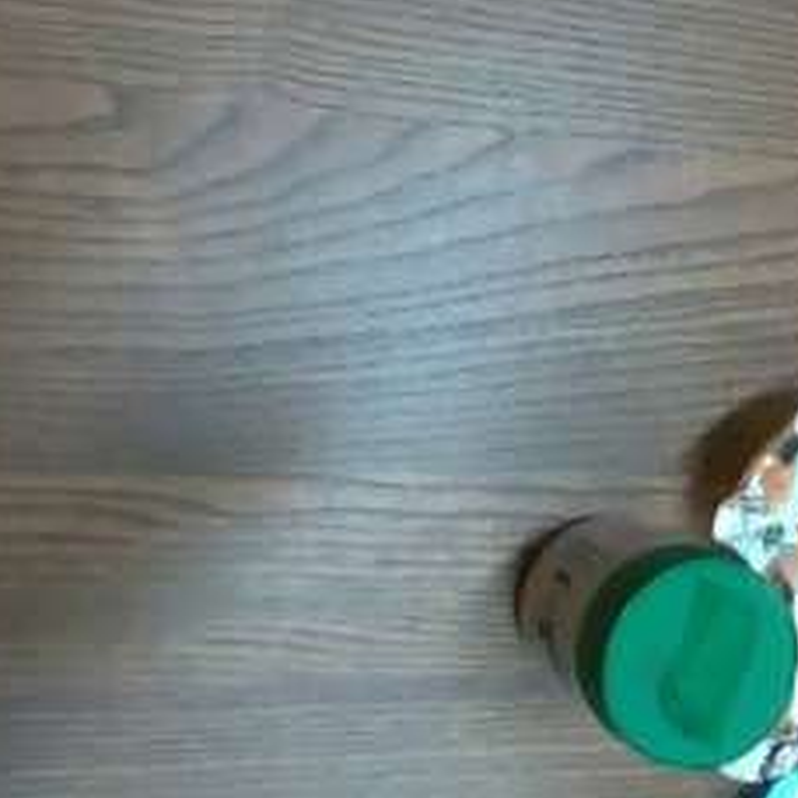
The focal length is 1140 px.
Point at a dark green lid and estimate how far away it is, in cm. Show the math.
Position in the image: (691, 656)
Edge pixels: (592, 609), (786, 706)
Size in pixels = sqrt((786 - 592)^2 + (706 - 609)^2) = 217 px
Physical size ≈ 6.7 cm
Distance = focal length * physical size / size in pixels = 1140 * 6.7 / 217 = 35.2 cm
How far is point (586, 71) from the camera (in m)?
0.401
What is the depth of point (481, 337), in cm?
39.8
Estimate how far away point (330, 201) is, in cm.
37.9
